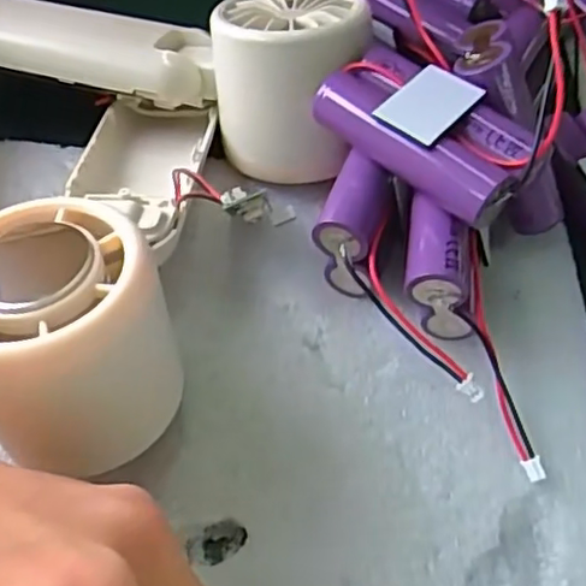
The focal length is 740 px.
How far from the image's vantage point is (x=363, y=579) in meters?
0.20

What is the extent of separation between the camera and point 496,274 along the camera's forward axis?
25.2 cm

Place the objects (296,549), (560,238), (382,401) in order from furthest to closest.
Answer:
(560,238) → (382,401) → (296,549)

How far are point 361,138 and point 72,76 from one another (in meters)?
0.11

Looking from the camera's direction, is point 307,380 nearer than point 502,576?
No

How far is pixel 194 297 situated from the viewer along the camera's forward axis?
243 millimetres

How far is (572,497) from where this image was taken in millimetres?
217

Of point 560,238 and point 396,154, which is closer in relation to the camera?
point 396,154

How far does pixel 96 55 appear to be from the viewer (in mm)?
265

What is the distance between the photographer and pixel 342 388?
0.23 metres

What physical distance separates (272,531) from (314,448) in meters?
0.03

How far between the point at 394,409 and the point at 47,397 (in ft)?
0.35

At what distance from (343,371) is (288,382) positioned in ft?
0.06

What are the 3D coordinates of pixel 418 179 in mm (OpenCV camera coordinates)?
(38, -34, 224)

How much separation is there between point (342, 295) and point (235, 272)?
1.45 inches

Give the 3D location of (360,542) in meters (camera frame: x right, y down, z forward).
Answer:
(0.019, 0.069, 0.210)

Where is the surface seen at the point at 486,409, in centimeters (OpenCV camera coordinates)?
(6.0, 3.6, 23.2)

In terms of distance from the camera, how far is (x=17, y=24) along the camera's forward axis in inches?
10.93

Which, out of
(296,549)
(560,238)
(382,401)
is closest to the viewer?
(296,549)

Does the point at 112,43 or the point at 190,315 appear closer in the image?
the point at 190,315

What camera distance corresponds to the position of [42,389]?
0.553ft

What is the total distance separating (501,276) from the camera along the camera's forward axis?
0.828 ft

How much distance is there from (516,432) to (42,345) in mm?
137
